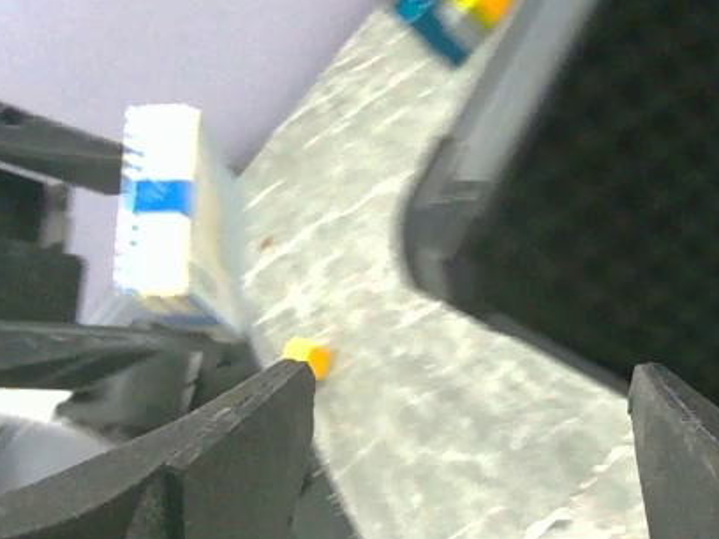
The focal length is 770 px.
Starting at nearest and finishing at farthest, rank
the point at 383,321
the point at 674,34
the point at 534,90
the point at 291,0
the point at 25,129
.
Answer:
the point at 534,90 → the point at 674,34 → the point at 25,129 → the point at 383,321 → the point at 291,0

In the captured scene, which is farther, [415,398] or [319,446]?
[319,446]

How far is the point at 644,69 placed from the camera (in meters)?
0.263

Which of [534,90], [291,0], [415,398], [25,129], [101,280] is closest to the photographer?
[534,90]

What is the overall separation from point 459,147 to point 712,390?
0.583 feet

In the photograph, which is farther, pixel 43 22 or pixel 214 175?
pixel 43 22

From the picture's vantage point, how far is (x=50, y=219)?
35.8cm

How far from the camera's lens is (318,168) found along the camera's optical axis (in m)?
0.737

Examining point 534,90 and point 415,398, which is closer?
point 534,90

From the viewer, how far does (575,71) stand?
0.242 meters

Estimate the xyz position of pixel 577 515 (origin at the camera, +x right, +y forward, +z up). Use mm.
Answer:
(129, 439, -147)

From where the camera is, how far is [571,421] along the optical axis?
1.518 feet

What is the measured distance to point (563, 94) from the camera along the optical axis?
0.242m

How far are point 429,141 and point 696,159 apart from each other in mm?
367

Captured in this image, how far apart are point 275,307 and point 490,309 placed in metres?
0.476

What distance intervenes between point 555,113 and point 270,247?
0.520 meters

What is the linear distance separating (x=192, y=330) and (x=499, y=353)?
27.1 cm

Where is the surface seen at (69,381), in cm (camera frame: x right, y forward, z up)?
(-11.2, 32.7, -4.4)

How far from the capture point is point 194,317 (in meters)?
0.285

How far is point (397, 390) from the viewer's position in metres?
0.572

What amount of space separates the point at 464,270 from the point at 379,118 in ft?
1.596

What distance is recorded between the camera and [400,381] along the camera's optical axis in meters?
0.573

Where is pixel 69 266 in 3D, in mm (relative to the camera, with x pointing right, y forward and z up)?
(-124, 362, 1)
